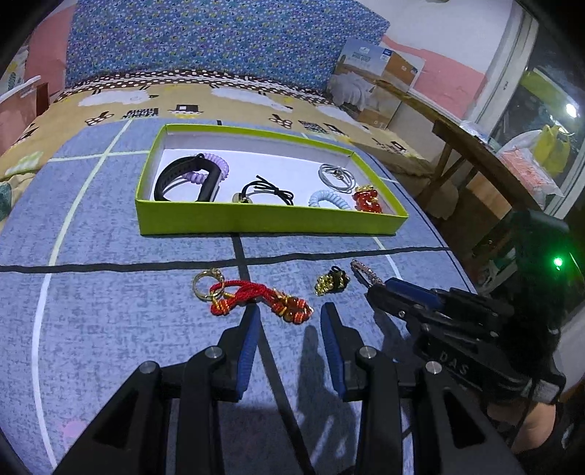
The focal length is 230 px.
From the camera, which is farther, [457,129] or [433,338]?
[457,129]

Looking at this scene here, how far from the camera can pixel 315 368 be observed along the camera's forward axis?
12.5 centimetres

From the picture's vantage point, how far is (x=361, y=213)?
0.202m

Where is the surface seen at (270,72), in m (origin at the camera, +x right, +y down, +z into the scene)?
(-0.115, -1.072, 1.028)

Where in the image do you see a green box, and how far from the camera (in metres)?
(271, 219), 0.175 metres

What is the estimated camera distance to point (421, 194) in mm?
758

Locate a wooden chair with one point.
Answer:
(474, 153)

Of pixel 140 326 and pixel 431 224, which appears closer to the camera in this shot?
pixel 140 326

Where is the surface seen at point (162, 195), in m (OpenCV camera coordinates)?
(-0.105, -0.046, 0.160)

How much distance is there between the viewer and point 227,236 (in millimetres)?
171

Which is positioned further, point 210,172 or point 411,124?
point 411,124

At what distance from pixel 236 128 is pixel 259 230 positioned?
153mm

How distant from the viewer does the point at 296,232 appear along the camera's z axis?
19.8 cm

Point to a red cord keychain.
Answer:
[256, 295]

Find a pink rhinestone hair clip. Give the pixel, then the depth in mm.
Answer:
[365,272], 190 mm

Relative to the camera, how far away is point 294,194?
0.780ft

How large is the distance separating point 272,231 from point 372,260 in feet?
0.332

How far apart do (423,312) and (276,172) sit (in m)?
0.213

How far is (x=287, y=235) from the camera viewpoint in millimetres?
193

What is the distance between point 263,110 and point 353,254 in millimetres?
682

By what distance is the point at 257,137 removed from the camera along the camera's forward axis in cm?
26.0
